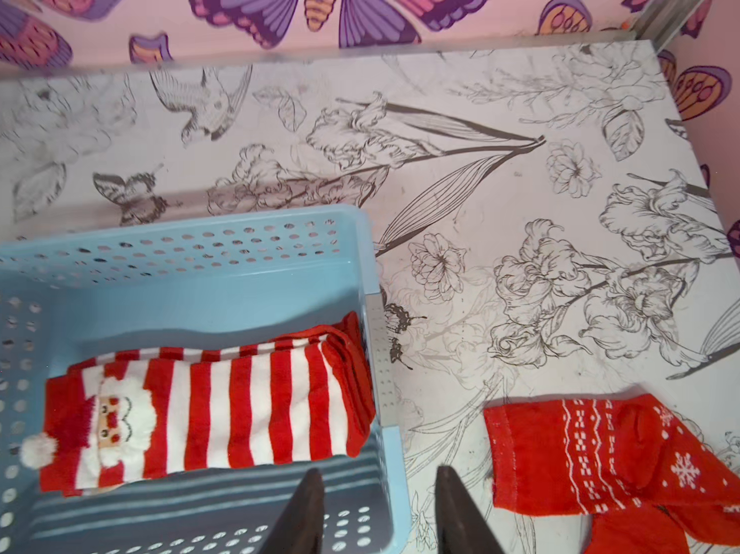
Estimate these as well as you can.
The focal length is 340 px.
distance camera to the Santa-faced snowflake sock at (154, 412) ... 0.244 m
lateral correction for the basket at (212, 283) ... Left
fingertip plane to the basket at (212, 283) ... 0.217 m
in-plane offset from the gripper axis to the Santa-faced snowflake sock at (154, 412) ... Left: 0.163 m, down: 0.092 m
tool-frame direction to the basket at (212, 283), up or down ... Down
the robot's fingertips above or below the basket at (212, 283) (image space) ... Below
